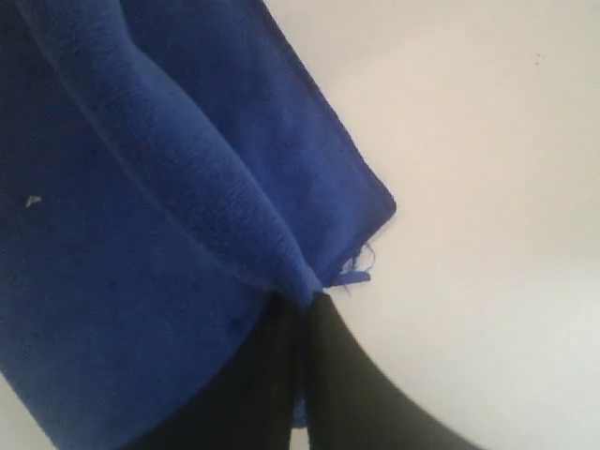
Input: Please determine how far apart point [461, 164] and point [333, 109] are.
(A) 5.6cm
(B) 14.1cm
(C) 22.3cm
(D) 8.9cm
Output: D
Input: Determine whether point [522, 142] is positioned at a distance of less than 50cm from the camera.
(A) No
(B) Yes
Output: B
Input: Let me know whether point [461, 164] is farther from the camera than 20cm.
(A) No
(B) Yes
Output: B
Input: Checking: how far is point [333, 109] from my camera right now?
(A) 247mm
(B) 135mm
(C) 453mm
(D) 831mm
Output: A
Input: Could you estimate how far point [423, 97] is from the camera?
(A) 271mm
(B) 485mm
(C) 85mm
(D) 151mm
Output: A
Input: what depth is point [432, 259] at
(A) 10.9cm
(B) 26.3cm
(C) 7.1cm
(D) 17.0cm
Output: B
